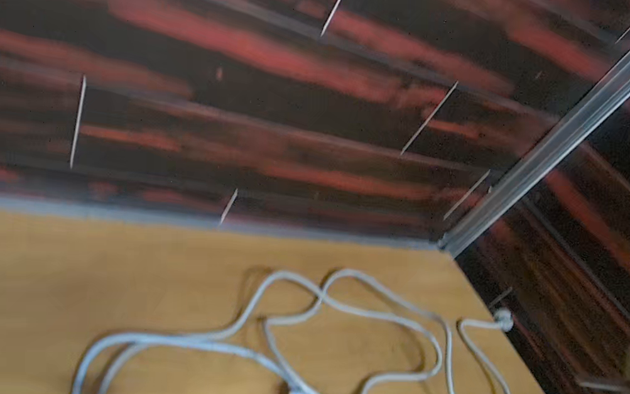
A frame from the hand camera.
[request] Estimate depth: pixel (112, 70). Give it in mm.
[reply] 390 millimeters
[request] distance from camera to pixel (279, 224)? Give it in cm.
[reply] 66.3 centimeters
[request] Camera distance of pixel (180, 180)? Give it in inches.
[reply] 20.5 inches
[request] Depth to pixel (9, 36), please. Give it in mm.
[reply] 329 millimeters
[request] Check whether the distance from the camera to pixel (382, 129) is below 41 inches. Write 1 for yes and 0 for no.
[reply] 1
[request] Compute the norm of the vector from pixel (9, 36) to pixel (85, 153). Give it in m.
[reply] 0.134 meters
